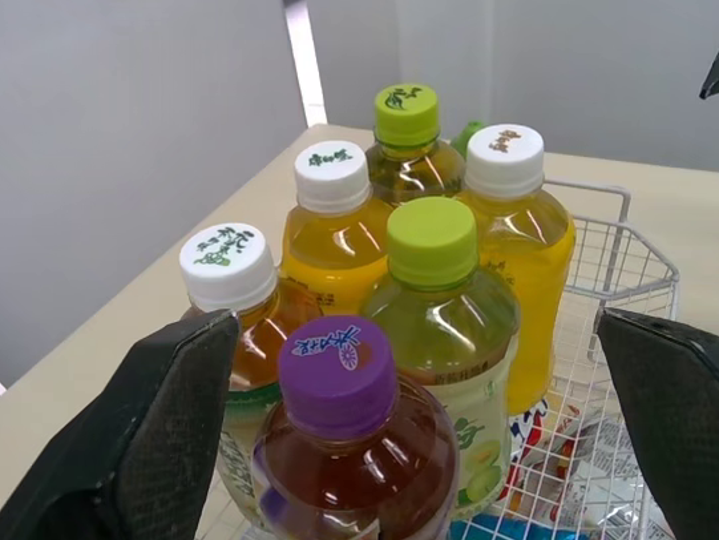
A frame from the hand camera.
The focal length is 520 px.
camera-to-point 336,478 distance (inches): 5.6
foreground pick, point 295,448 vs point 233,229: point 295,448
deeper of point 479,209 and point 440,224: point 479,209
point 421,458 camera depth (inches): 5.9
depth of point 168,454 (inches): 2.7
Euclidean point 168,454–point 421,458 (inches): 3.8
